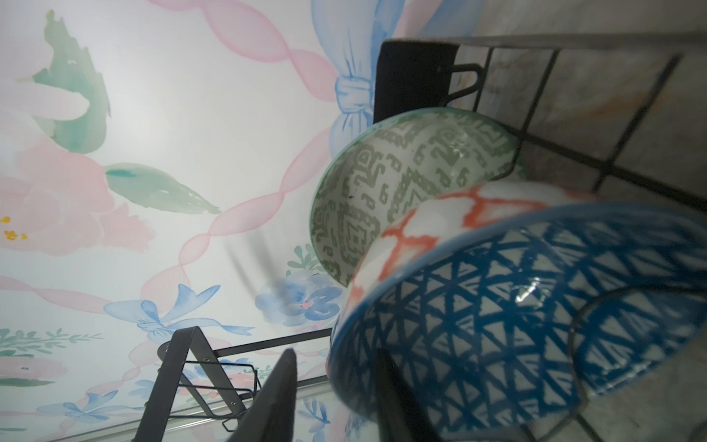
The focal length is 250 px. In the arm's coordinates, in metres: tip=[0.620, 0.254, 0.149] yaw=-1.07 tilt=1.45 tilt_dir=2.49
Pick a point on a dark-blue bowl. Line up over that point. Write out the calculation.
Dark-blue bowl: pixel (498, 325)
Going straight down, the gripper lands at: (578, 321)
Error right in the picture: about -0.010 m
Error up in the picture: about -0.028 m
Picture right, in the arm's axes = (cos(yaw), sin(yaw)) = (cos(-1.07), sin(-1.07)) = (0.480, -0.877)
Picture up, in the arm's axes = (-sin(yaw), cos(yaw)) = (0.877, 0.480)
Move = error right * picture right + error up * picture up = -0.010 * (0.480, -0.877) + (-0.028) * (0.877, 0.480) = (-0.029, -0.005) m
New position = tip + move = (0.620, 0.254) + (-0.029, -0.005) = (0.591, 0.249) m
Distance to move = sqrt((-0.029)^2 + (-0.005)^2) = 0.029 m
Lined up to begin with (within 0.02 m)? 0.029 >= 0.02, so no
